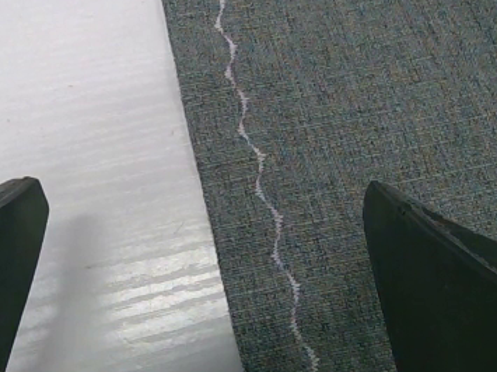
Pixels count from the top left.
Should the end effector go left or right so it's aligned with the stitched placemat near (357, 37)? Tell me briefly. Right for the stitched placemat near (357, 37).
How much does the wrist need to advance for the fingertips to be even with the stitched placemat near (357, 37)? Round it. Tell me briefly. The stitched placemat near (357, 37): 7 cm.
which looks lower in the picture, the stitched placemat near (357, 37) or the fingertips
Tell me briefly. The fingertips are lower in the picture.
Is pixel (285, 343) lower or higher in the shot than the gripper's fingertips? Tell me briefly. In the shot, pixel (285, 343) appears lower than the gripper's fingertips.
